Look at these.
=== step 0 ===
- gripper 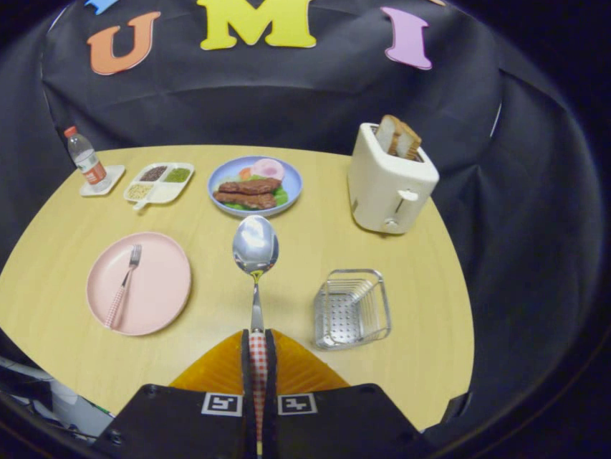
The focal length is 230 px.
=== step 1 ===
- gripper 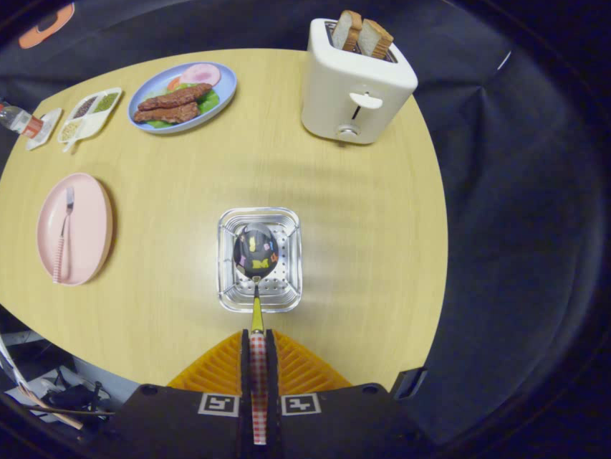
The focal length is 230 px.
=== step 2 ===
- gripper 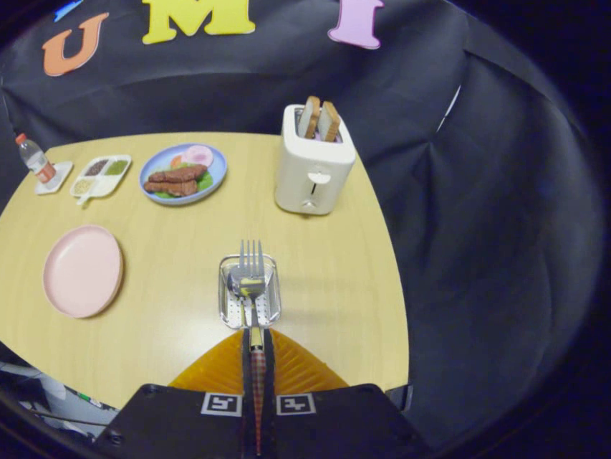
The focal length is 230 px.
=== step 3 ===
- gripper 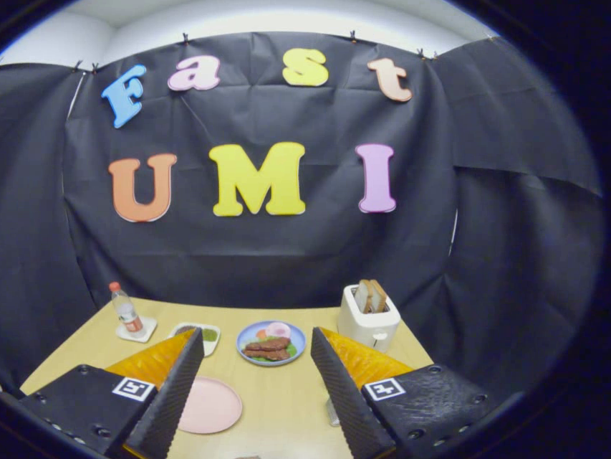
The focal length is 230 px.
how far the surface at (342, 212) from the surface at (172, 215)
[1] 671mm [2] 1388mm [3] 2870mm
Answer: 1
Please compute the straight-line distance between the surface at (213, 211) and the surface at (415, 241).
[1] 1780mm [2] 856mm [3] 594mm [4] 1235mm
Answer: 2
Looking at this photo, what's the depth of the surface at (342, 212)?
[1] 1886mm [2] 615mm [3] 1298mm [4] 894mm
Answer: 4
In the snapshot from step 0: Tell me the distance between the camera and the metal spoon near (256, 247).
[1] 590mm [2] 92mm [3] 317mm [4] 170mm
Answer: 4
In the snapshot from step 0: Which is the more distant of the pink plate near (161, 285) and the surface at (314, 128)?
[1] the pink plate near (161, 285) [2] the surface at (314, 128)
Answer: 2
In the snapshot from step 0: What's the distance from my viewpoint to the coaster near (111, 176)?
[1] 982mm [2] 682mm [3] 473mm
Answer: 3
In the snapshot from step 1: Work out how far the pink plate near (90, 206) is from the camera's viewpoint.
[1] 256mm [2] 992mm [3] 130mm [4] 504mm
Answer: 1
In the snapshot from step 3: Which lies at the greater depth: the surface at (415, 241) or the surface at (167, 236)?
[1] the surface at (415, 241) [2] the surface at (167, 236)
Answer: 1
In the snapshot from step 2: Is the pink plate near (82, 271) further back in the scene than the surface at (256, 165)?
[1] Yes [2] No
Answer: 2
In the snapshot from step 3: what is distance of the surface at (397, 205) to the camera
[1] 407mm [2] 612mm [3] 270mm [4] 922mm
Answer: 4
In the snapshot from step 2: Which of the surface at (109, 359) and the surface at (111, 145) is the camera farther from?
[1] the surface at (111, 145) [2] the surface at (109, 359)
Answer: 1
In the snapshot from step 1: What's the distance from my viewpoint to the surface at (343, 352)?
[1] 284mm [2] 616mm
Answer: 1
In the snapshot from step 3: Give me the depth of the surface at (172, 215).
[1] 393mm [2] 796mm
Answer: 2
